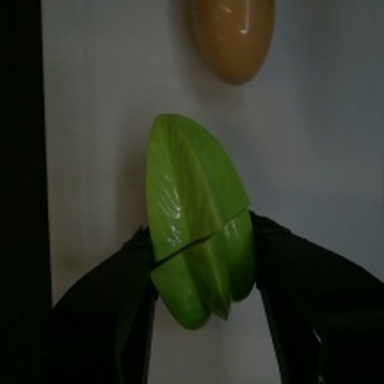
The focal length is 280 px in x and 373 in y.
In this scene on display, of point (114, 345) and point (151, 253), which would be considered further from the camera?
point (151, 253)

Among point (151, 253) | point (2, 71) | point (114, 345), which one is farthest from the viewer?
point (2, 71)

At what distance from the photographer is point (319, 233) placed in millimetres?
185

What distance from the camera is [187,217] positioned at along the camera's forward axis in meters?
0.107

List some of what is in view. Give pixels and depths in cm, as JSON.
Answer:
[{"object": "starfruit", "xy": [194, 219], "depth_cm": 10.5}]

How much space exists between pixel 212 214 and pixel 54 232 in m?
0.112

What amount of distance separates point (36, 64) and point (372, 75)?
216mm

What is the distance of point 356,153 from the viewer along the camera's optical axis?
187 mm

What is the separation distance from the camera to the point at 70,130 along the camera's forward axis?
0.550 ft

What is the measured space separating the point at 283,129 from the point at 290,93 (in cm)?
1.8

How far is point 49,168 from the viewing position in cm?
16.6

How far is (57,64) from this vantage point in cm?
16.7

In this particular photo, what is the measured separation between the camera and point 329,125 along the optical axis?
0.185m

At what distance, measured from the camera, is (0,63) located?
0.164m

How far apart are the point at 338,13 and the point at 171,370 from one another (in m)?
0.205

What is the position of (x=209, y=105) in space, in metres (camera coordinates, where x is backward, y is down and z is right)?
(-0.177, -0.041, 0.011)

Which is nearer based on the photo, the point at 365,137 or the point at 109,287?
the point at 109,287

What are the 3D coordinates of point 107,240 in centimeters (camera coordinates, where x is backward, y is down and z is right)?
(-17.0, 2.2, -5.2)
